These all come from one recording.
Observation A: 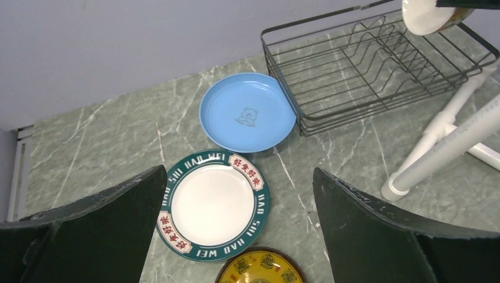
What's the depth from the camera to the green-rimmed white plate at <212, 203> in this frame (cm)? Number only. 45.6
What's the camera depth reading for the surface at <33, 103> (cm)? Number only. 56.9
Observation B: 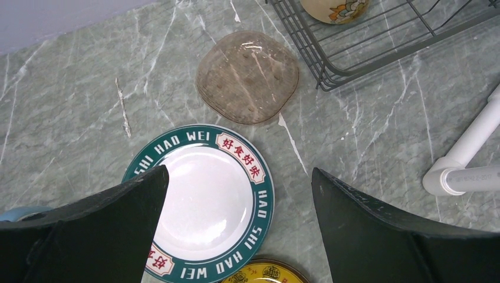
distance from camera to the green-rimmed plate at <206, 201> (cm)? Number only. 34.1
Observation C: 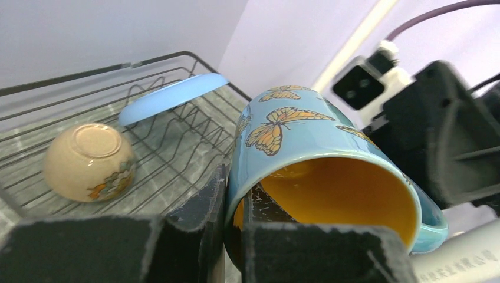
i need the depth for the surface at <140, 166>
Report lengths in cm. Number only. 43.3
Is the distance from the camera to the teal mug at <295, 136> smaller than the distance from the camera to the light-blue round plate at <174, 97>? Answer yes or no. Yes
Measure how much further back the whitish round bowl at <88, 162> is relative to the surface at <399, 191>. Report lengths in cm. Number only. 19.5
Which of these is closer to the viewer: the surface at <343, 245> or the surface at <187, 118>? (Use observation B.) surface at <343, 245>
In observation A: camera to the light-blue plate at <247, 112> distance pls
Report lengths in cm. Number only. 54.5
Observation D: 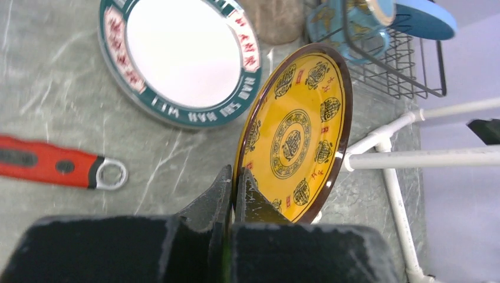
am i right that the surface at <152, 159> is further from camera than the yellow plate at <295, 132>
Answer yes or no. Yes
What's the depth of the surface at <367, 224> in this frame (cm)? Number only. 53.4
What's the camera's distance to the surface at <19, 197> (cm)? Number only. 22.0
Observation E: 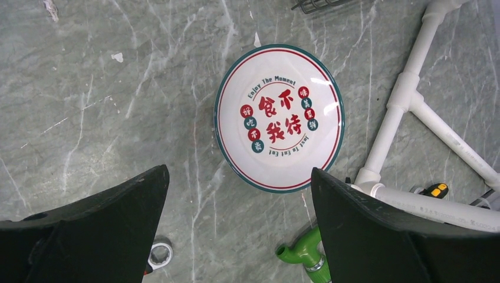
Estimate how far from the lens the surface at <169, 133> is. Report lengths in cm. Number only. 30.9
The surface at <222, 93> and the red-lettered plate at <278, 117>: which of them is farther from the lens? red-lettered plate at <278, 117>
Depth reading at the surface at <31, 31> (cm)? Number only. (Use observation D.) 23.7
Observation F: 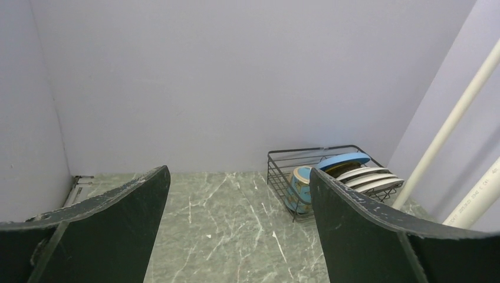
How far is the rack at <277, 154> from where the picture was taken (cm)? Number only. 92.3
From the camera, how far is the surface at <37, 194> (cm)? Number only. 58.0
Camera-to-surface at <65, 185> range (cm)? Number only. 72.9
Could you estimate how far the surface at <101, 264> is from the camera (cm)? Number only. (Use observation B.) 8.3
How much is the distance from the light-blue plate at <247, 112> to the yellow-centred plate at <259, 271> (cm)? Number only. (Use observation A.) 30.4
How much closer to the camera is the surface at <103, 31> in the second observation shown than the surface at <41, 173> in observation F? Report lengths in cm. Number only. 16.1
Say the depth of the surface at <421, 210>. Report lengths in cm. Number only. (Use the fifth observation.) 30.7
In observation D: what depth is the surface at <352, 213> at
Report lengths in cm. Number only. 50.8
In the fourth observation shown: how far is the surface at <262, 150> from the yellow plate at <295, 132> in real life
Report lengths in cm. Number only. 4.2
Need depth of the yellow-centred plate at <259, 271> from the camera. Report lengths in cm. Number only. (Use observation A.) 40.7
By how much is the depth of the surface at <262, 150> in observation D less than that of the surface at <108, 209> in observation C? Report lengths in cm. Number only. 19.3
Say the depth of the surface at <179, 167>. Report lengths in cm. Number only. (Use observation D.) 30.8
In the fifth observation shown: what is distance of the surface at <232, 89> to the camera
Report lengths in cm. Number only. 32.8
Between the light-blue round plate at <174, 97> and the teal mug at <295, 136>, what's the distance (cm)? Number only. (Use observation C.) 29.9
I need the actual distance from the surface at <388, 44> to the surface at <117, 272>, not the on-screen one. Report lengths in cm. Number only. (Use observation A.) 76.1
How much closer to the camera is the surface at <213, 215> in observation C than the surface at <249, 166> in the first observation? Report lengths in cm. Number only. 39.4
